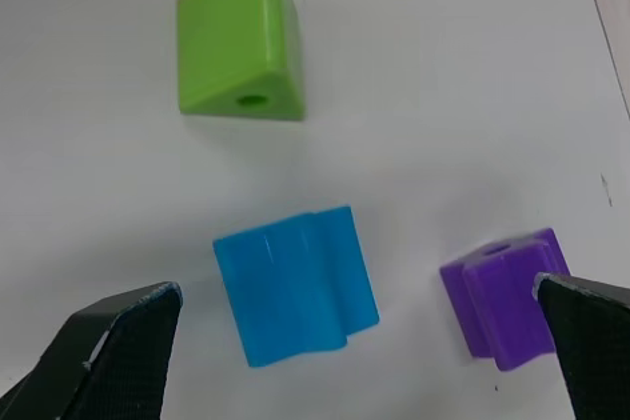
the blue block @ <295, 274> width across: 3.0cm.
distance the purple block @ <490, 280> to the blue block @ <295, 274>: 5.4cm.
